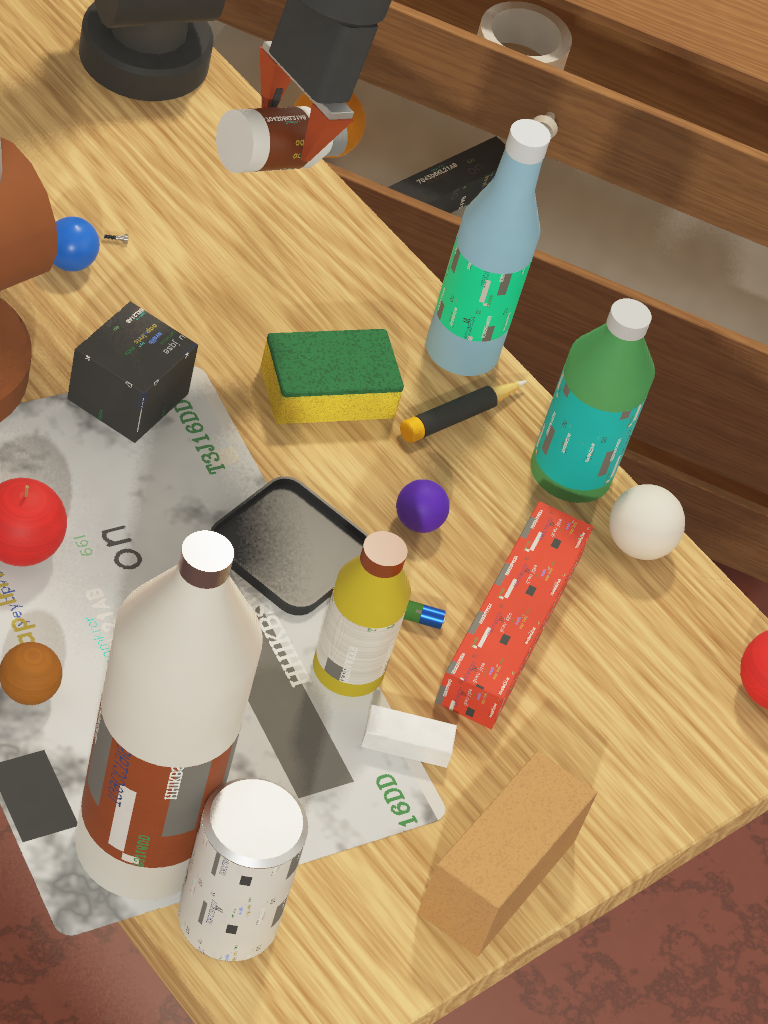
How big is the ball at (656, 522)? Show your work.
Real span ≈ 5.6 cm
Edges: (609, 522), (684, 522)
Span in the image = 684 - 609 = 75 px
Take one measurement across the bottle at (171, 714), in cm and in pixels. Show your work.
Real span ≈ 8.6 cm
Edges: (101, 696), (238, 732)
Span in the image = √((238 - 101)² + (732 - 696)²) = 142 px
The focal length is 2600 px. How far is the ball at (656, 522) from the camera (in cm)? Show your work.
Depth = focal length · real span / span in the image = 2600 · 5.6 / 75 = 194.1 cm
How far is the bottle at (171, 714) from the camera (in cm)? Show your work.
Depth = focal length · real span / span in the image = 2600 · 8.6 / 142 = 157.5 cm
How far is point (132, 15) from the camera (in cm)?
211.4
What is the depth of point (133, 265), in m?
2.055
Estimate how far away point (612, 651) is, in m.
1.899
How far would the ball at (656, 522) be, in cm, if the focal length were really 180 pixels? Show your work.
Depth = focal length · real span / span in the image = 180 · 5.6 / 75 = 13.4 cm
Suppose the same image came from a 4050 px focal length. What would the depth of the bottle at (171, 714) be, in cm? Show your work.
Depth = focal length · real span / span in the image = 4050 · 8.6 / 142 = 245.3 cm
